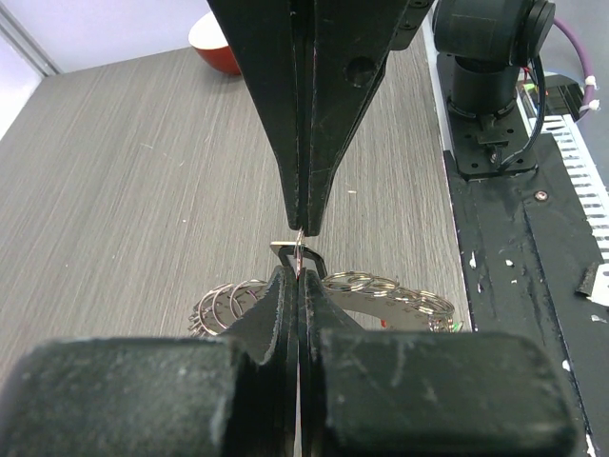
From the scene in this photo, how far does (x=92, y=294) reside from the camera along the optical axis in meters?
0.403

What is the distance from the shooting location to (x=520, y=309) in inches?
11.39

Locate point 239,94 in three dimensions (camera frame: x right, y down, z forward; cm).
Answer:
(-9.4, -19.4, 53.2)

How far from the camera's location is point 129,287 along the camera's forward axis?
1.300 ft

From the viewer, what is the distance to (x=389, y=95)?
45.5 cm

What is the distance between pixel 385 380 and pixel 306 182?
10.7 cm

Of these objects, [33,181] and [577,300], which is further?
[33,181]

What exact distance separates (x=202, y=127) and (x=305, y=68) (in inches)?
17.59

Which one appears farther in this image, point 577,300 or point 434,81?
point 434,81

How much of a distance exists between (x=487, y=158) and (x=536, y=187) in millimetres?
51

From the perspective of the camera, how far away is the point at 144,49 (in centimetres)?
69.1

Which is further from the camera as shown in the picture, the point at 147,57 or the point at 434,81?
the point at 147,57

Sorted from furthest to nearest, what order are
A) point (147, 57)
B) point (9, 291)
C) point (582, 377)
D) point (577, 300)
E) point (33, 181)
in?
1. point (147, 57)
2. point (33, 181)
3. point (9, 291)
4. point (577, 300)
5. point (582, 377)

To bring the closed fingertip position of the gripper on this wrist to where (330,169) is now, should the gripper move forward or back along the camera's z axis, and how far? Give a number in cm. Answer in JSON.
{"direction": "back", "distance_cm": 2.1}

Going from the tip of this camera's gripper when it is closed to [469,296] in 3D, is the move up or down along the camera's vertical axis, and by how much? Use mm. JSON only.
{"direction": "down", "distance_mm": 36}

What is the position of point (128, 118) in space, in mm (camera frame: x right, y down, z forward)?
(-271, -172, 571)

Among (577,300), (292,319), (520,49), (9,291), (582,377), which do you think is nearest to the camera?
(292,319)

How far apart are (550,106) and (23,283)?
62.4 cm

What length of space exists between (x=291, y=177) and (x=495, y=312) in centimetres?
23.7

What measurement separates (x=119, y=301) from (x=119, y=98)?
1.250 ft

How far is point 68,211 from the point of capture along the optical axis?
48.7 cm

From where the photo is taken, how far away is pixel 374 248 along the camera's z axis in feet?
1.149

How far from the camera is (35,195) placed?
52.3cm

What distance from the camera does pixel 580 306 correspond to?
0.277 meters

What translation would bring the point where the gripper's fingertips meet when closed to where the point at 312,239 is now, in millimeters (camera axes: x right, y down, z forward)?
(11, -9, 223)

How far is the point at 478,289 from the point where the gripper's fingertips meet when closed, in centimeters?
21.5

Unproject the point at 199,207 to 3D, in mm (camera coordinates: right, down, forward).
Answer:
(-123, -27, 434)
